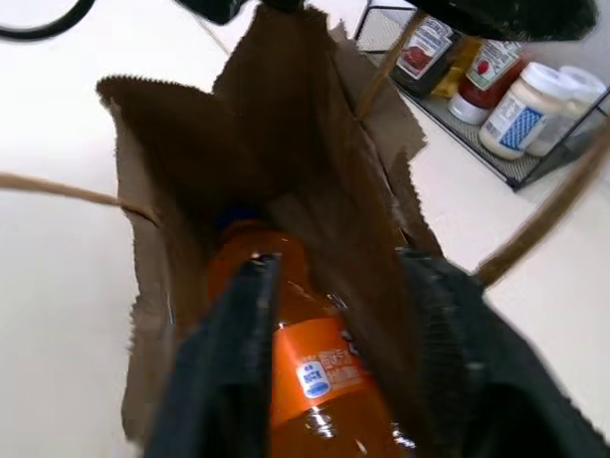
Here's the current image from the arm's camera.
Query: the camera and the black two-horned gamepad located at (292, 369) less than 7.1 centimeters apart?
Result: black two-horned gamepad not found
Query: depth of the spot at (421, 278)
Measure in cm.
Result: about 8.2 centimeters
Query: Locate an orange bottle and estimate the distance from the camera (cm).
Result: (304, 356), 17.1 centimeters
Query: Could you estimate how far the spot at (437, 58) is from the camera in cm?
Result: about 49.5 centimeters
